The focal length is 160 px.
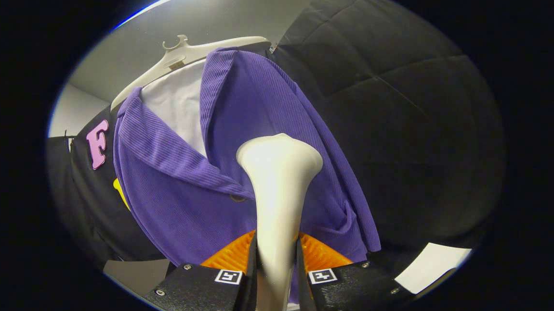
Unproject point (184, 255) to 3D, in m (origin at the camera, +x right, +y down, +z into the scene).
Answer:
(-0.134, 0.162, 0.151)

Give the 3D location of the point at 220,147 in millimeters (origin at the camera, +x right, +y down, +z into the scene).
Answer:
(-62, -10, 168)

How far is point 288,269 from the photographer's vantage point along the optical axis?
3.76 inches

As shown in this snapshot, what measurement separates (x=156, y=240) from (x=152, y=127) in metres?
0.183

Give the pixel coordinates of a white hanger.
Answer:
(181, 57)

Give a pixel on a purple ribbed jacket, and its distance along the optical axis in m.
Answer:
(246,129), 0.173 m

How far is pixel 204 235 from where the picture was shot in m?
0.164

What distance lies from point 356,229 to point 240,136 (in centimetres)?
19.8

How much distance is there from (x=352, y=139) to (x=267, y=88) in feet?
2.042

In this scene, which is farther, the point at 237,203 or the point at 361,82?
the point at 361,82

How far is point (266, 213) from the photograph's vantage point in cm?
12.0

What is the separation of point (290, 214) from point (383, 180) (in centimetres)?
65.9

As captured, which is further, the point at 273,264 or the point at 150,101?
the point at 150,101

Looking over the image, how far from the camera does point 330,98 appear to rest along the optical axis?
0.697 metres

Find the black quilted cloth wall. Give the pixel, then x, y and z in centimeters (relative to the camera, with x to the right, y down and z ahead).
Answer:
(396, 105), at (43.7, -21.9, 42.9)

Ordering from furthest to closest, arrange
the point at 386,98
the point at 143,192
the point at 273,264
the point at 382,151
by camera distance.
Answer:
the point at 382,151, the point at 386,98, the point at 143,192, the point at 273,264

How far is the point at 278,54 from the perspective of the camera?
0.862 meters

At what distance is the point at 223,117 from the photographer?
0.173 m

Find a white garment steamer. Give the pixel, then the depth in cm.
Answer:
(278, 196), 12.3 cm

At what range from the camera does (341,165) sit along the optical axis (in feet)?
0.578

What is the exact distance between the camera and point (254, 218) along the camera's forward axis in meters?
0.170
